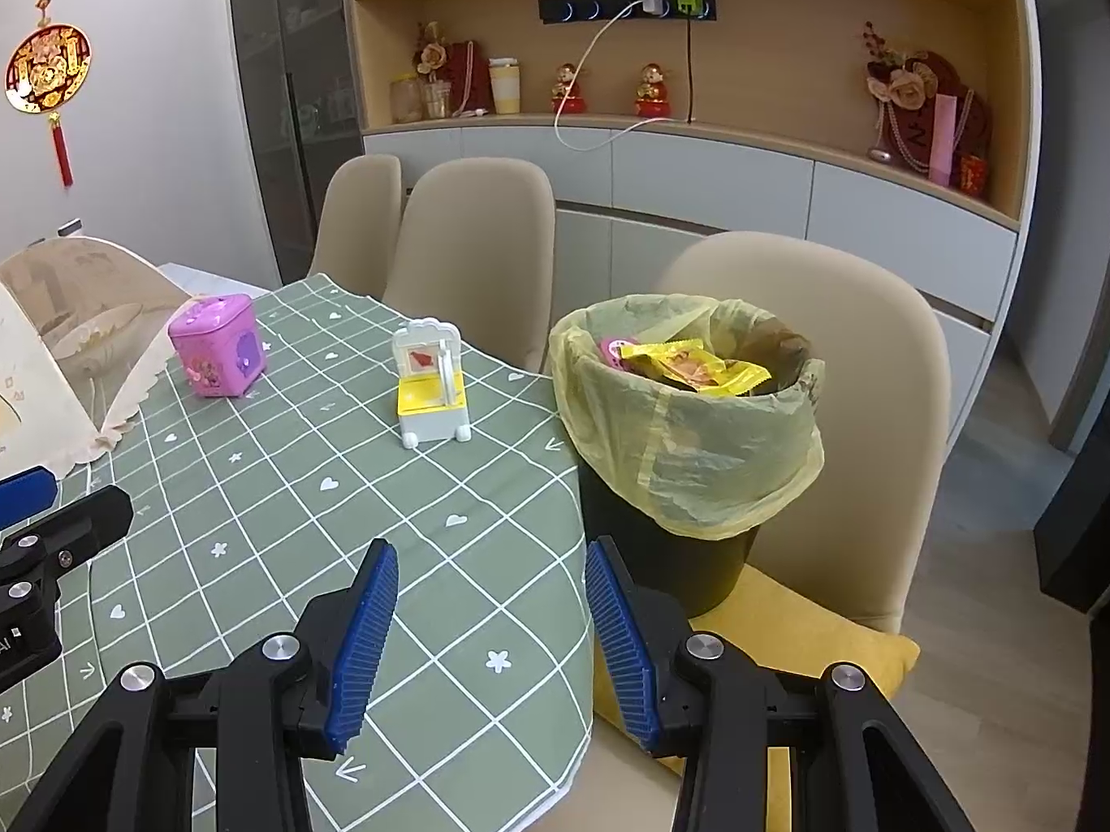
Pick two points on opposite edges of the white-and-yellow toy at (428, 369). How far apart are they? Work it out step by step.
Physical size ~ 9.8 cm
Opposite edges: (423, 318), (435, 439)
Size in pixels = sqrt((435 - 423)**2 + (439 - 318)**2) = 122 px
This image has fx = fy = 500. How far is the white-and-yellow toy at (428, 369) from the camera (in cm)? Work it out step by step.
Distance = focal length * physical size / size in pixels = 500 * 9.8 / 122 = 40.2 cm
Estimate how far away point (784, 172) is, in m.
0.698
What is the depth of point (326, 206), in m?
1.392
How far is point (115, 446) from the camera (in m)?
0.431
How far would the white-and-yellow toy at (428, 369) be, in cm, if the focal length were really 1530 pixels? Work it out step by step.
Distance = focal length * physical size / size in pixels = 1530 * 9.8 / 122 = 122.9 cm
